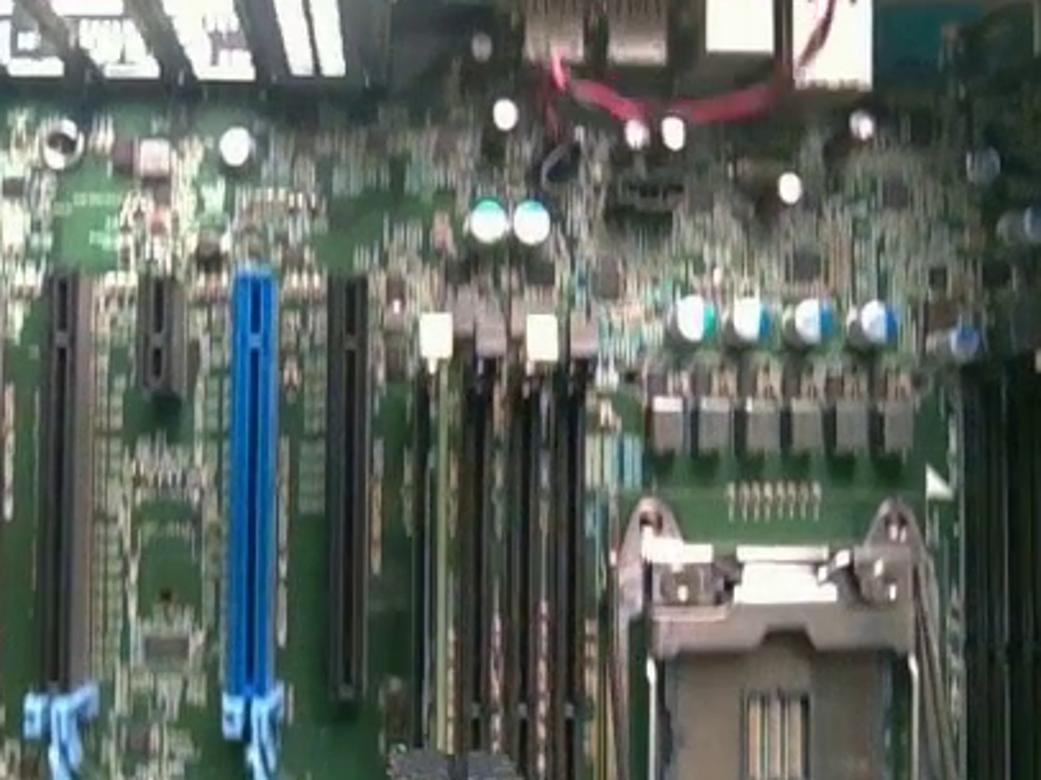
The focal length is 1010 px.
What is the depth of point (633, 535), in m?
0.227
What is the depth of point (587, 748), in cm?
22.4
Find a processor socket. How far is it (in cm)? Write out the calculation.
Position in the image: (771, 725)
Endpoints: (649, 719), (915, 717)
Apparent span = sqrt((915 - 649)^2 + (719 - 717)^2) = 266 px
Physical span ≈ 6.1 cm
Distance from the camera = focal length * physical span / apparent span = 1010 * 6.1 / 266 = 23.2 cm
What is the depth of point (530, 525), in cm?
22.5
